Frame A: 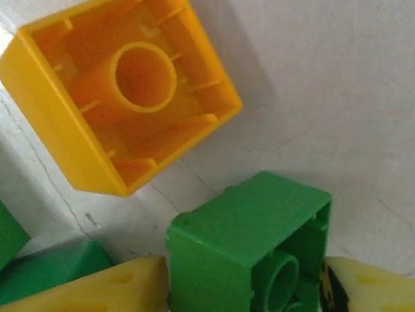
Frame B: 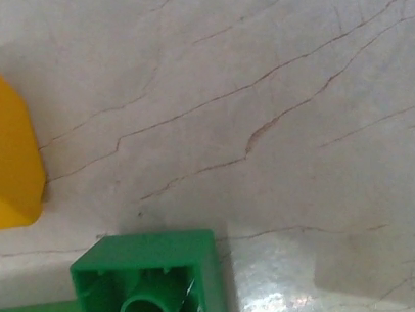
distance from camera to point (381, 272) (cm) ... 10.2
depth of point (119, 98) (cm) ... 10.6
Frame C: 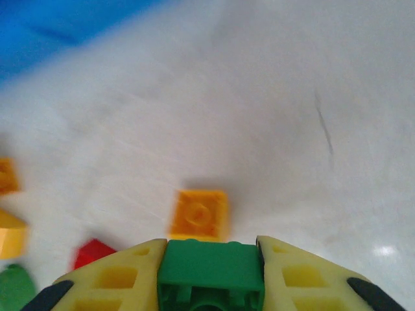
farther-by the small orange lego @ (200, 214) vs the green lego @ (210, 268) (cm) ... 8.7
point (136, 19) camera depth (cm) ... 16.7
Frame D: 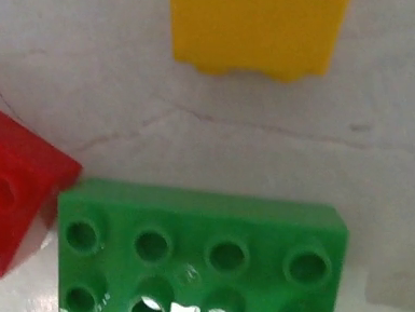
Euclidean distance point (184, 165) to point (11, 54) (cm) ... 5.4
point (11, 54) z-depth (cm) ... 10.8
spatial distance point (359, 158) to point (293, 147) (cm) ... 1.5
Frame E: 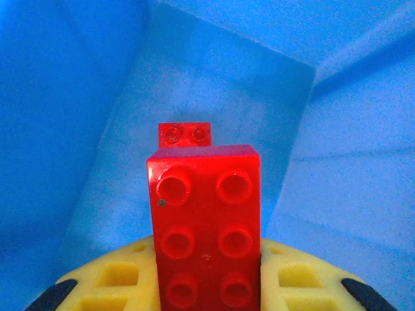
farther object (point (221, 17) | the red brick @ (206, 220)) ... point (221, 17)
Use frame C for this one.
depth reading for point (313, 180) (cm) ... 15.1
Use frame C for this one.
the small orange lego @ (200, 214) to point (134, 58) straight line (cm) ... 11.3
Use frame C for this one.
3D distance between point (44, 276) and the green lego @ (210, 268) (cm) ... 22.9
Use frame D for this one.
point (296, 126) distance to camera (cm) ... 10.4
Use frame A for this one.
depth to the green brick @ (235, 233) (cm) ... 7.4
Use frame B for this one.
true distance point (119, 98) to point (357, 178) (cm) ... 6.3
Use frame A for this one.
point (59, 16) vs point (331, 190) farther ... point (331, 190)
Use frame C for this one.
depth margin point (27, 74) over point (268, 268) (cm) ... 13.2
